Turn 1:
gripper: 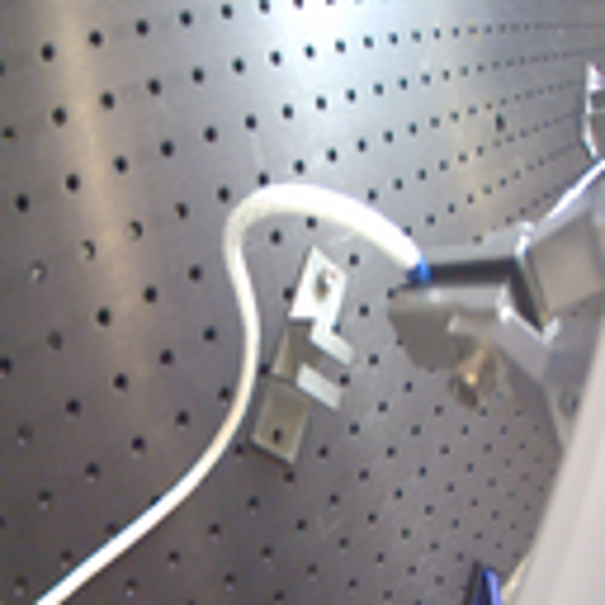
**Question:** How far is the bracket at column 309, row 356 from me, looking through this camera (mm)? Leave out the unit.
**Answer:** 271

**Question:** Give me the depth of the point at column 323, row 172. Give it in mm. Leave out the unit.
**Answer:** 286

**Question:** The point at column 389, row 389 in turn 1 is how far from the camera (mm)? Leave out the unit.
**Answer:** 316

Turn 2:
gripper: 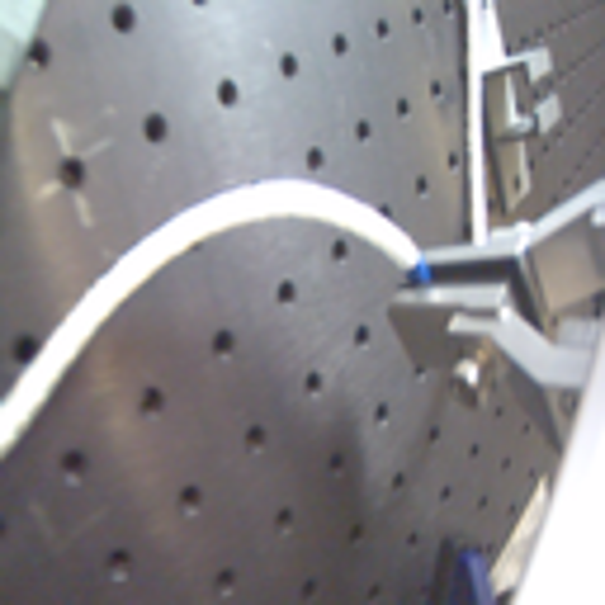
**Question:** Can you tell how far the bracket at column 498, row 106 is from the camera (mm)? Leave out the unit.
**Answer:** 227

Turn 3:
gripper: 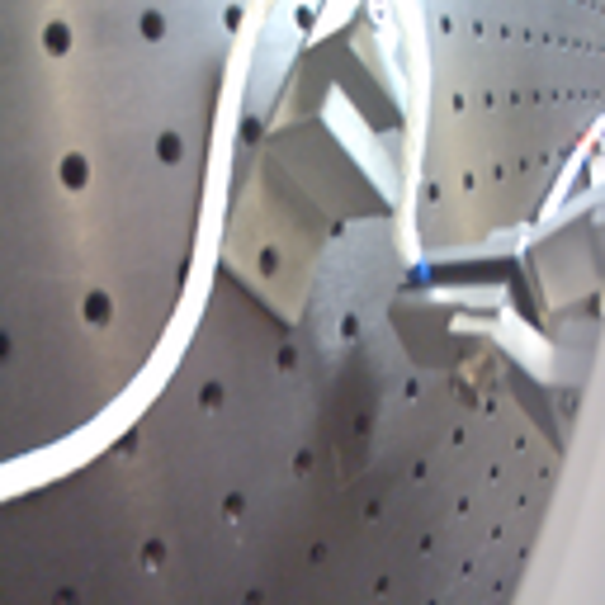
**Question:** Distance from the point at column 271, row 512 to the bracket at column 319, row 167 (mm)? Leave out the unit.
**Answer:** 74

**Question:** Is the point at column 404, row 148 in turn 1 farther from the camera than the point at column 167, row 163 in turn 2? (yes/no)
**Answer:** Yes

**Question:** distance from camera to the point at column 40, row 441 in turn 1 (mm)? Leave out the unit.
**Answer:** 199

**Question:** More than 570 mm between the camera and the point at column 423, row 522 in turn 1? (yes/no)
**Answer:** No

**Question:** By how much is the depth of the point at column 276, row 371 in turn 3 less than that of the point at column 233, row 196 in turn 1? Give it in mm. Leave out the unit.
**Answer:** 115

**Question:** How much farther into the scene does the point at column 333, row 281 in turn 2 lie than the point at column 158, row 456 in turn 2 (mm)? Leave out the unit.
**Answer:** 37

